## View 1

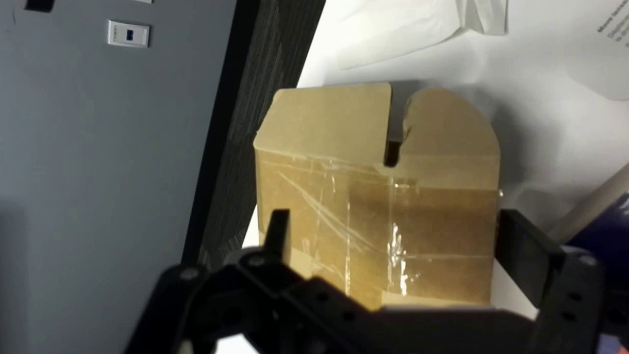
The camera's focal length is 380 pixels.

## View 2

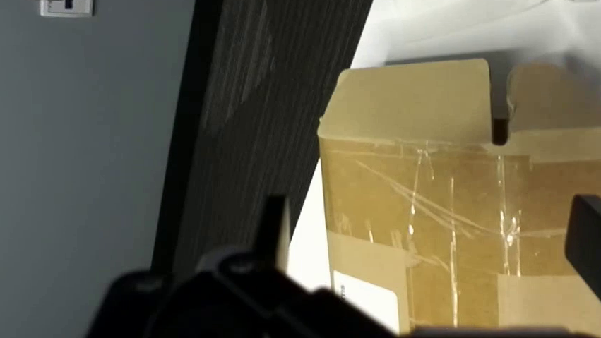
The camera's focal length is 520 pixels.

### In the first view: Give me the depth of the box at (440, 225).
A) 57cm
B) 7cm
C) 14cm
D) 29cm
C

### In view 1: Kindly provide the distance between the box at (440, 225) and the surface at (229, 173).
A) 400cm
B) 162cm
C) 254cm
B

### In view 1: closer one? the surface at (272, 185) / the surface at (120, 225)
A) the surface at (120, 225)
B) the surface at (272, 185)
B

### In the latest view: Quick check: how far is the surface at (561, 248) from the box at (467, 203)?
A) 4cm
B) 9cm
A

